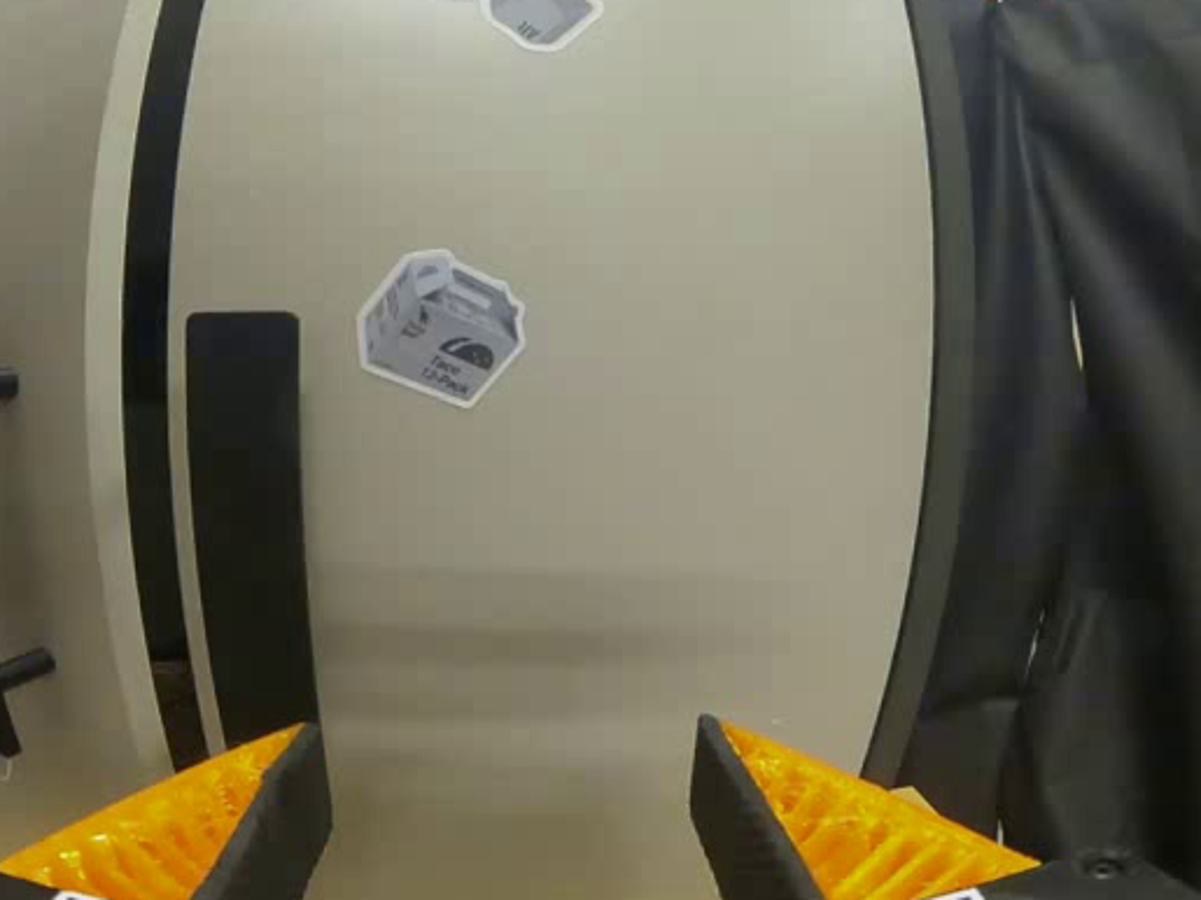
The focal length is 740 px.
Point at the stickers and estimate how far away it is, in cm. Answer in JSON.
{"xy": [441, 327], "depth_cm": 20.2}
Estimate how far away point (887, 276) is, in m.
0.214
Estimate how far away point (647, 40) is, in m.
0.199
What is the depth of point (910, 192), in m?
0.211
